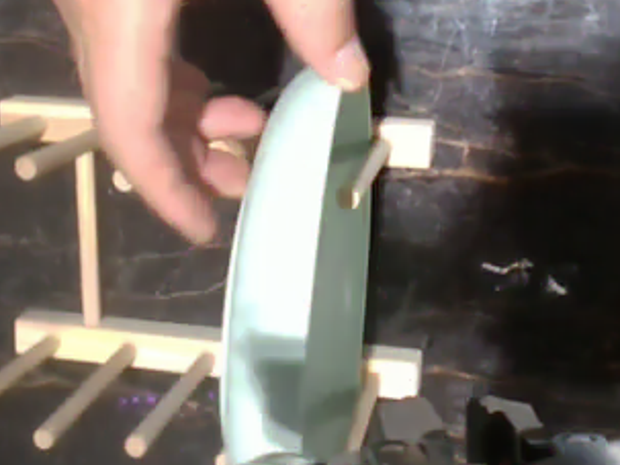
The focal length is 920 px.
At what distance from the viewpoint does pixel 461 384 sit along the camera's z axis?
0.45 m

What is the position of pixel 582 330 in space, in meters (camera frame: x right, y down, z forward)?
(0.126, 0.046, 0.434)

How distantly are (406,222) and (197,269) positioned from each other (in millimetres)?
110

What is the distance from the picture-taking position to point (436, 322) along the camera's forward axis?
44.9 cm

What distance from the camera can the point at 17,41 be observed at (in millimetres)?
454

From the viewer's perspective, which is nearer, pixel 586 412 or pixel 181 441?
pixel 586 412

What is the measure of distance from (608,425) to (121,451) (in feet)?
0.84

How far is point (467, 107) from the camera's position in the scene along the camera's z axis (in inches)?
16.40

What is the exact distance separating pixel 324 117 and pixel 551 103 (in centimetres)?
13.5

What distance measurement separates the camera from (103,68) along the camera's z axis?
11.80 inches

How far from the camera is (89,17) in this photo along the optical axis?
0.30 m

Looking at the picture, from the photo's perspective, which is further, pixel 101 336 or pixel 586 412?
pixel 101 336

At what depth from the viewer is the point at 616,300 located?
427mm

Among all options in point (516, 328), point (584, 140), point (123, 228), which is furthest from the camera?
point (123, 228)

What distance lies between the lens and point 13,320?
1.642 feet

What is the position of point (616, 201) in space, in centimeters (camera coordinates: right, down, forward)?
(13.6, -1.4, 41.4)

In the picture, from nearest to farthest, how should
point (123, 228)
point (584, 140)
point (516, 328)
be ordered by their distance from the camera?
1. point (584, 140)
2. point (516, 328)
3. point (123, 228)

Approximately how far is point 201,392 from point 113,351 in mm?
51

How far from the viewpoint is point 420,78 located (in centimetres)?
41.7

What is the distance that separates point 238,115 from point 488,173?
0.12 meters

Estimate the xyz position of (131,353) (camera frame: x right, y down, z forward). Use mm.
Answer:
(-91, 62, 473)

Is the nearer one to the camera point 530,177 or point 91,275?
point 530,177

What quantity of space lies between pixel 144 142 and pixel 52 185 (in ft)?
0.57
